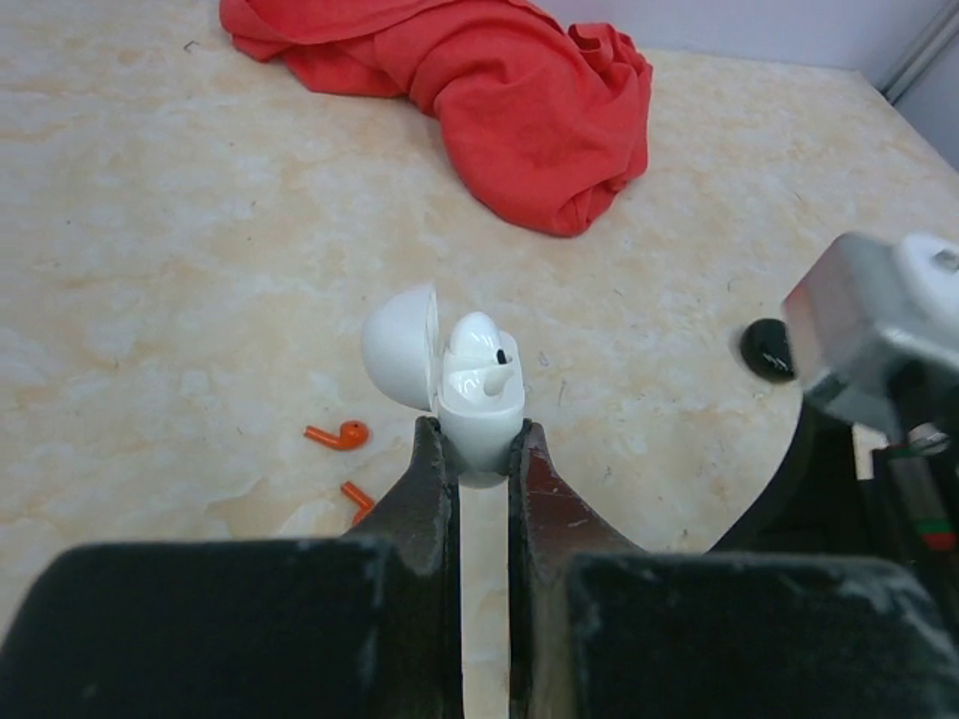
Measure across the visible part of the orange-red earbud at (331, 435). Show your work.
Actual size ~ 3.3 cm
Edges: (304, 435), (369, 435)
Size in the image = 369 - 304 = 65 px
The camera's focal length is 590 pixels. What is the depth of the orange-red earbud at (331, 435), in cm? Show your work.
Distance from the camera = focal length * actual size / size in the image = 590 * 3.3 / 65 = 30.0 cm
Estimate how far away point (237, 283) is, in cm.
34.8
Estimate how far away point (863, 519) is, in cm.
18.3
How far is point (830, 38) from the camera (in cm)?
70.9
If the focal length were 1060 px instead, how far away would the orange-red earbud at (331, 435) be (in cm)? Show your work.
Distance from the camera = focal length * actual size / size in the image = 1060 * 3.3 / 65 = 53.8 cm
